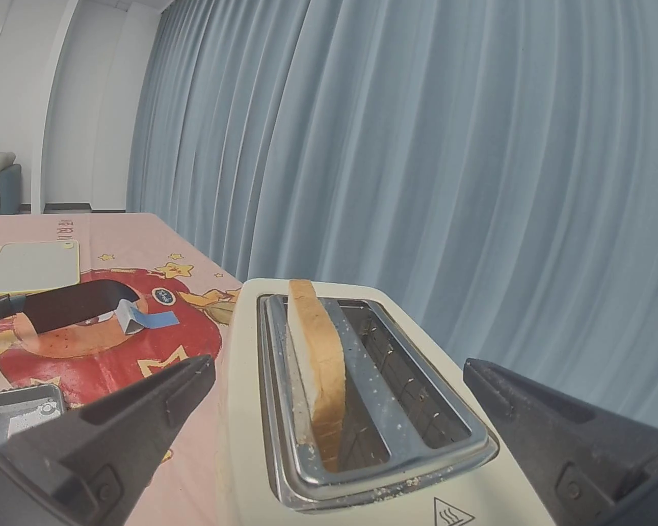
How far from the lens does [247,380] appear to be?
0.11 meters

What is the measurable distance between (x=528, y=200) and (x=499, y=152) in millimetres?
163

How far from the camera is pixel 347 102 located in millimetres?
918

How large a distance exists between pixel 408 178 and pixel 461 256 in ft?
0.96

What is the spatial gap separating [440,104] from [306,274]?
827 mm

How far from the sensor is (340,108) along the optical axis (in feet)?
3.05

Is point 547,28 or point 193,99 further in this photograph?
point 193,99

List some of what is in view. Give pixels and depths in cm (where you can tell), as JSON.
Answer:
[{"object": "toaster", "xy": [361, 494]}, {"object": "bread", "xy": [318, 364], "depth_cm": 9.8}]

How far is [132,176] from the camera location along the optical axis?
2841 millimetres

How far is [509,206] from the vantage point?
63.3cm

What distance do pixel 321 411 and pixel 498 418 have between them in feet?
0.21

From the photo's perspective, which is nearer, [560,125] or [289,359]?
[289,359]

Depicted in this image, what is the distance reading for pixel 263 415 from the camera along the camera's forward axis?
3.87 inches

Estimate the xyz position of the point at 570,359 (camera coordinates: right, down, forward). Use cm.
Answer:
(67.5, 29.6, 56.9)

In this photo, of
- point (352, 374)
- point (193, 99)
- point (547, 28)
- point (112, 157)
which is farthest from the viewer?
point (112, 157)

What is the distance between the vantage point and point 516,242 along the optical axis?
2.046ft

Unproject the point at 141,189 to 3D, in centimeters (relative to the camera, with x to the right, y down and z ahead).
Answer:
(-210.4, -77.2, 253.3)

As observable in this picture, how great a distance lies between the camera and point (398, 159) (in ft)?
2.59
